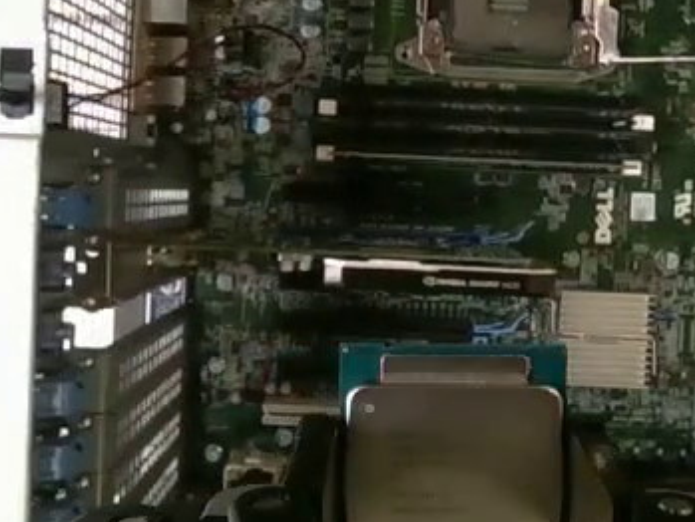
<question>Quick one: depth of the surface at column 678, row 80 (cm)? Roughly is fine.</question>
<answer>36 centimeters</answer>
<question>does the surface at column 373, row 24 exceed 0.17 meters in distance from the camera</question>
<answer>yes</answer>
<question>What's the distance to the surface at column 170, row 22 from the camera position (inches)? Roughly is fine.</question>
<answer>13 inches</answer>
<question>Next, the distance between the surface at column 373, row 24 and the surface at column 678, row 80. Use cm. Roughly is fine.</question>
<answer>15 centimeters</answer>
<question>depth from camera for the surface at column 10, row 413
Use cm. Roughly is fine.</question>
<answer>23 centimeters</answer>
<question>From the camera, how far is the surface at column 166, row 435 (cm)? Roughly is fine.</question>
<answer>35 centimeters</answer>
